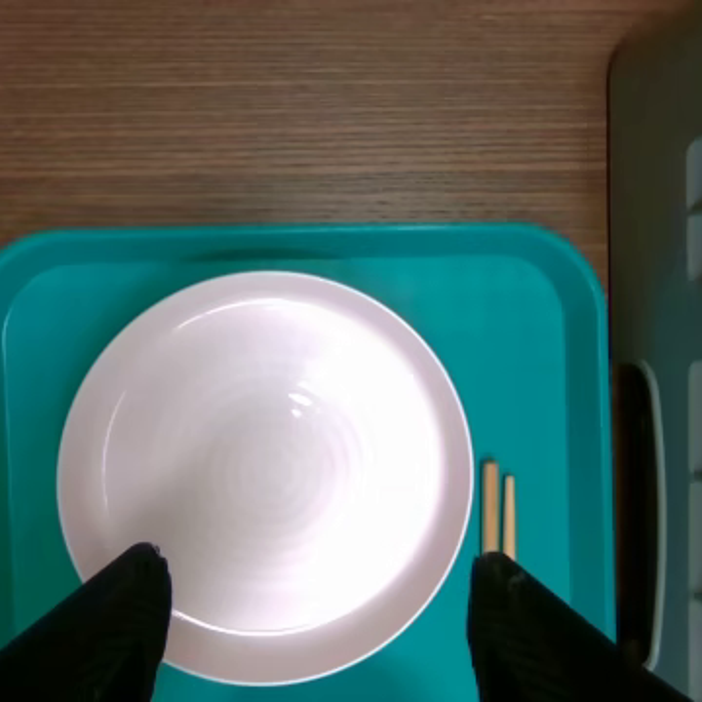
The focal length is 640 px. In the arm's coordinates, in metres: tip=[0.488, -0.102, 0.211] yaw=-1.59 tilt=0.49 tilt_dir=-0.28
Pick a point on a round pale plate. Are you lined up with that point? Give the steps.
Round pale plate: at (266, 447)
Going straight down, the gripper lands at: (259, 429)
Gap right in the image ≈ 0.003 m
Gap up in the image ≈ -0.008 m
Image right, in the arm's axes = (cos(yaw), sin(yaw)) = (cos(-1.59), sin(-1.59)) = (-0.019, -1.000)
Image up, in the arm's axes = (-sin(yaw), cos(yaw)) = (1.000, -0.019)
Move = gap right × image right + gap up × image up = 0.003 × (-0.019, -1.000) + (-0.008) × (1.000, -0.019) = (-0.008, -0.003) m
Goal = tip + move = (0.488, -0.102) + (-0.008, -0.003) = (0.480, -0.105) m
Length of the move = √((-0.008)² + (-0.003)²) = 0.009 m
Lined up (within 0.02 m)? 0.009 < 0.02, so yes
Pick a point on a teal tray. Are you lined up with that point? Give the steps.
Teal tray: at (490, 285)
Going straight down, the gripper lands at: (259, 429)
Gap right in the image ≈ 0.114 m
Gap up in the image ≈ 0.070 m
Image right, in the arm's axes = (cos(yaw), sin(yaw)) = (cos(-1.59), sin(-1.59)) = (-0.019, -1.000)
Image up, in the arm's axes = (-sin(yaw), cos(yaw)) = (1.000, -0.019)
Move = gap right × image right + gap up × image up = 0.114 × (-0.019, -1.000) + 0.070 × (1.000, -0.019) = (0.068, -0.115) m
Goal = tip + move = (0.488, -0.102) + (0.068, -0.115) = (0.556, -0.217) m
Length of the move = √(0.068² + (-0.115)²) = 0.134 m
Lined up (within 0.02 m)? 0.134 ≥ 0.02, so no
